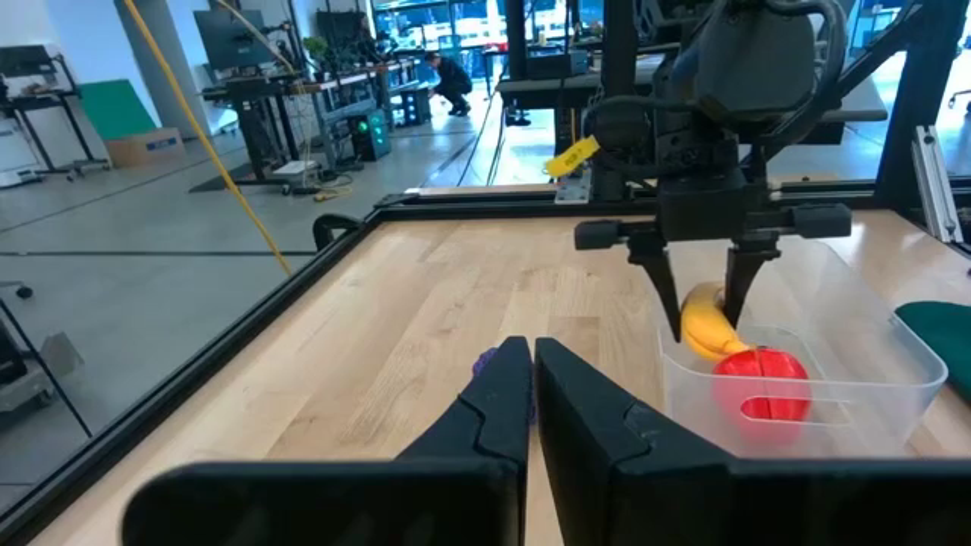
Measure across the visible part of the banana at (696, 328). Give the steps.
Real span ≈ 3.3 cm
Endpoints: (681, 335), (724, 316)
Span in pixels = √((724 - 681)² + (335 - 316)²) = 47 px
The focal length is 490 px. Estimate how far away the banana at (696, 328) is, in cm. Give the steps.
Depth = focal length × real span / span in pixels = 490 × 3.3 / 47 = 34.4 cm
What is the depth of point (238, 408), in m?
0.41
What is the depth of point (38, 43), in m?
4.94
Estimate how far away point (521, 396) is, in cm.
7.6
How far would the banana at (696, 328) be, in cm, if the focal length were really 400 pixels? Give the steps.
Depth = focal length × real span / span in pixels = 400 × 3.3 / 47 = 28.1 cm
